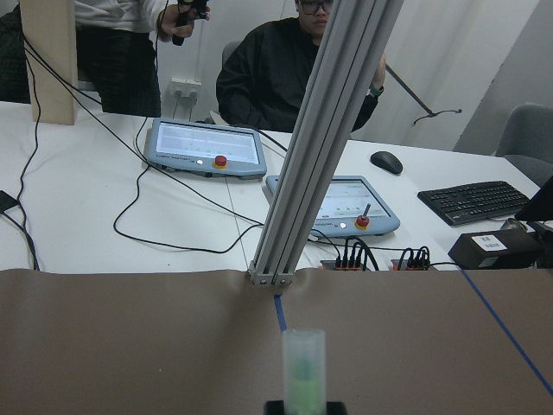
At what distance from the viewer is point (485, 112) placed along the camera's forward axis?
216.4cm

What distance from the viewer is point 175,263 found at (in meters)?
0.758

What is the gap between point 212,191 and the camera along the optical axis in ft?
3.133

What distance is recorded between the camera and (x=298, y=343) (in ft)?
0.504

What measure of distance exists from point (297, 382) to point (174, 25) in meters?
1.292

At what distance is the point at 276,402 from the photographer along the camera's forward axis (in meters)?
0.158

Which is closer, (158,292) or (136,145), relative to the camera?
(158,292)

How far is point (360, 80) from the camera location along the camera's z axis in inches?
17.32

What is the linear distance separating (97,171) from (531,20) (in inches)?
80.73

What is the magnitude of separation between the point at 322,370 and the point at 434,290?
2.047 ft

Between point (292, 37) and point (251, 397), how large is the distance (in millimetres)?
1325

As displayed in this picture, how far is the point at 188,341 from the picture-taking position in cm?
51.6

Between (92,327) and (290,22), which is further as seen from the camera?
(290,22)

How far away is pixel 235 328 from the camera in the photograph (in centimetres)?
54.8

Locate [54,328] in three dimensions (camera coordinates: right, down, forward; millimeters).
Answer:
(-269, 145, 483)

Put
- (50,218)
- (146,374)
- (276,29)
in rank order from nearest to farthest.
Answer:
(146,374) < (50,218) < (276,29)

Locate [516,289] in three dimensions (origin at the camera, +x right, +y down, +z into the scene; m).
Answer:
(0.466, 0.155, 0.778)

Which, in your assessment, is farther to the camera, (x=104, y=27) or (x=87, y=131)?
(x=104, y=27)

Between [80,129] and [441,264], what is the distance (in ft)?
3.105

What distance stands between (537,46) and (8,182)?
2295mm

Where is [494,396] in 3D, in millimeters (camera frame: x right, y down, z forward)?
(311, 267, 569)

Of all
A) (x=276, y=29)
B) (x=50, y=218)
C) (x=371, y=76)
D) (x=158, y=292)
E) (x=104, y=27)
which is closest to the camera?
(x=371, y=76)

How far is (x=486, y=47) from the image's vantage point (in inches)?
81.76
